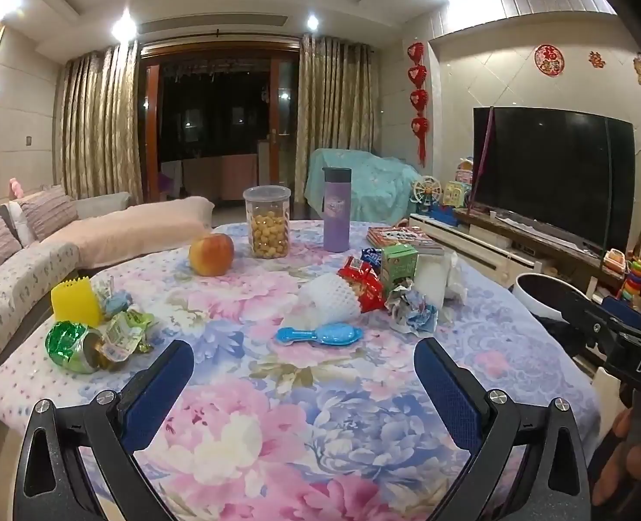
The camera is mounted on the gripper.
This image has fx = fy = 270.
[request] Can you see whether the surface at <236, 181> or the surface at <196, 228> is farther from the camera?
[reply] the surface at <236, 181>
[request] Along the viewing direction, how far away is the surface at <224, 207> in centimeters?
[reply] 371 cm
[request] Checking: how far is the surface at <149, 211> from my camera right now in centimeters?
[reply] 166 cm
